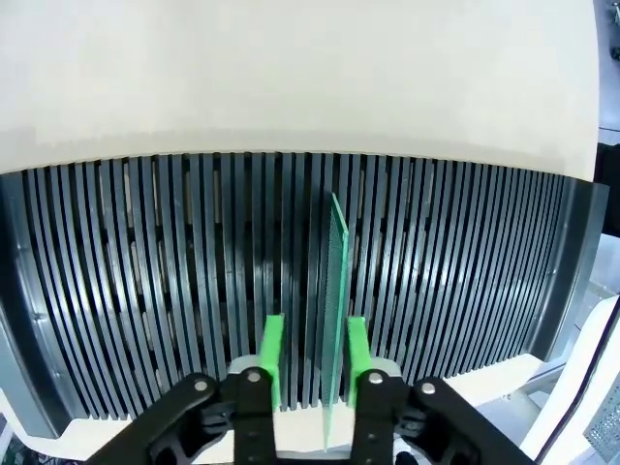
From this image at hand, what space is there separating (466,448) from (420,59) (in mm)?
218

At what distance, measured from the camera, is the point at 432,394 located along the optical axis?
0.305ft

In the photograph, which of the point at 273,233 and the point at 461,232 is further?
the point at 461,232

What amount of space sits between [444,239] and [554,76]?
0.637 ft

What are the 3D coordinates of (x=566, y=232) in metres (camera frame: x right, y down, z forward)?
(0.229, -0.008, 0.251)

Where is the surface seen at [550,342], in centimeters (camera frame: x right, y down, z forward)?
(23.2, 9.8, 26.9)

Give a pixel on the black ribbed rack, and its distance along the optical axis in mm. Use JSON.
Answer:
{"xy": [146, 281], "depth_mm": 177}

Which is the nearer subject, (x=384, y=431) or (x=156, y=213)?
(x=384, y=431)

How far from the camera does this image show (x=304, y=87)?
18.9 centimetres

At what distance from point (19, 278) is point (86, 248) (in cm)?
5.2

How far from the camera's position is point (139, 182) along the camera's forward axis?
162 mm

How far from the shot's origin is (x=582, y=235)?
23.7cm

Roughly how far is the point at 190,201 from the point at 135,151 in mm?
47

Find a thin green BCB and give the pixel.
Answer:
(338, 292)

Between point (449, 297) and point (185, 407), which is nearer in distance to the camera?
point (185, 407)

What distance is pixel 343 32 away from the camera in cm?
18.3

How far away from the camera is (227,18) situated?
164 millimetres

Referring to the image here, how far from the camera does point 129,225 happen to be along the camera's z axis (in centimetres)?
17.1

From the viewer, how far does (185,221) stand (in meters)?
0.175
